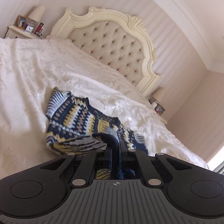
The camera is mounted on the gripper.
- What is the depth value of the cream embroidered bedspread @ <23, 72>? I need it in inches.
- About 15.1 in from the camera.
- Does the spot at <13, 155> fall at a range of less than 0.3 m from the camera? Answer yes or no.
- Yes.
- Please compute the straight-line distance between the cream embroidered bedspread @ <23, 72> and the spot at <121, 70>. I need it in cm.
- approx 165.9 cm
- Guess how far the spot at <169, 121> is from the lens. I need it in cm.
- It's about 260.4 cm away.
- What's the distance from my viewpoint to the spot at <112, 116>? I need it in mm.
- I'd estimate 633 mm.
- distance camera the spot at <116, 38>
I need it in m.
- 1.639 m or so.
